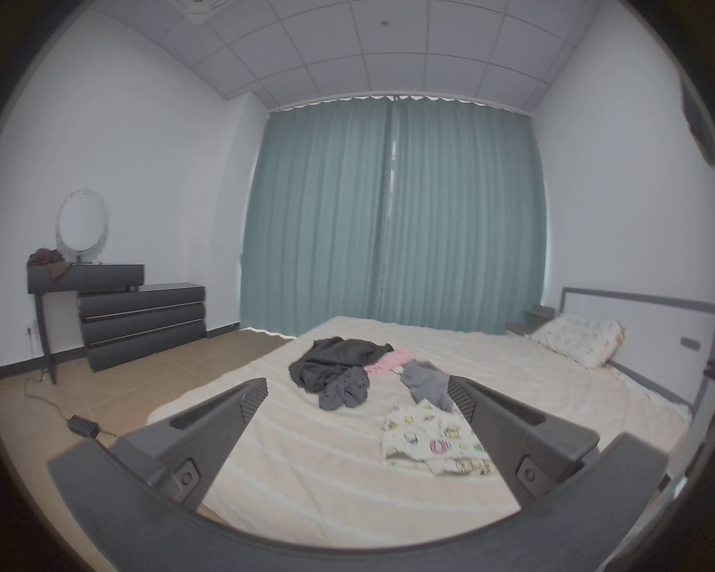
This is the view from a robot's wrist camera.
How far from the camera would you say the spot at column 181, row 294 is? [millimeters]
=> Approx. 1419 millimeters.
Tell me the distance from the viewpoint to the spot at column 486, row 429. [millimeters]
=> Approx. 57 millimeters.
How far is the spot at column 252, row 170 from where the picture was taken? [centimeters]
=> Approx. 197.0 centimeters.
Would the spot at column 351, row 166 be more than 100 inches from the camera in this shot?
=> No.
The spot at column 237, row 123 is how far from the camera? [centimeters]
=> Approx. 153.6 centimeters.
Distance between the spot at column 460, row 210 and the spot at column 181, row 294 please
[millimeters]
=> Approx. 2741 millimeters.
